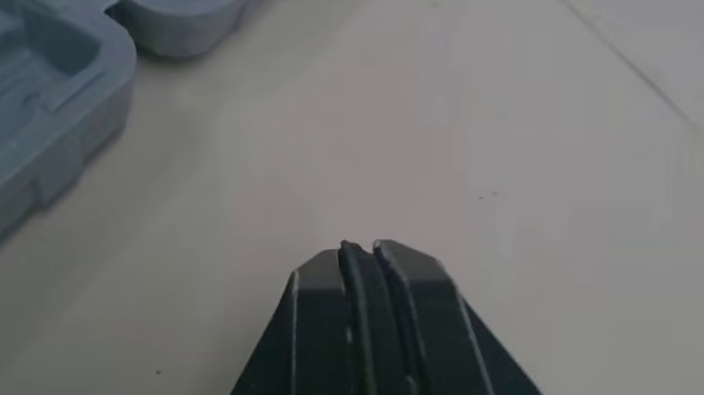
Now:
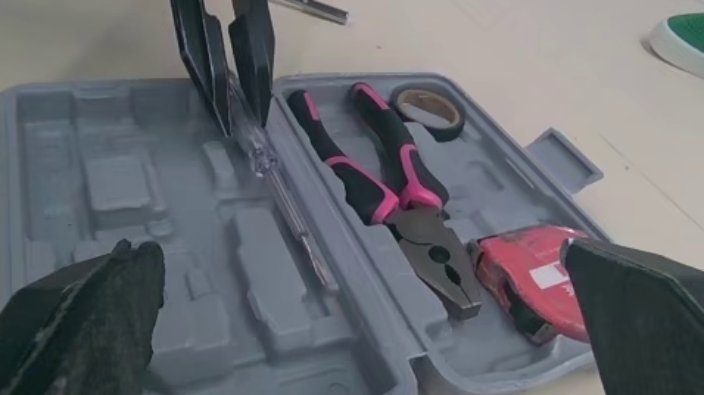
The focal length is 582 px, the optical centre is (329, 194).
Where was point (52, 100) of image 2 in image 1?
out of view
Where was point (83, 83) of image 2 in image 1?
out of view
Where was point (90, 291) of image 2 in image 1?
on the gripper
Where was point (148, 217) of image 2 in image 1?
out of view
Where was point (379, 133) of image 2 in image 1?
out of view
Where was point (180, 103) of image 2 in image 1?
out of view
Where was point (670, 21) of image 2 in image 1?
out of view
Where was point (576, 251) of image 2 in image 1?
on the gripper
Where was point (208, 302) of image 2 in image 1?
out of view
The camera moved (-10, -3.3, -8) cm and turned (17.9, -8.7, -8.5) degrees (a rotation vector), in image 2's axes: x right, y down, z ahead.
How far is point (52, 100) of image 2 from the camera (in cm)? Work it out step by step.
In image 1: out of view, so can't triangulate
Depth by eye ≈ 26.6 cm
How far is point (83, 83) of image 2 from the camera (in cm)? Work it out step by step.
In image 1: out of view, so can't triangulate
Depth by eye ≈ 27.3 cm
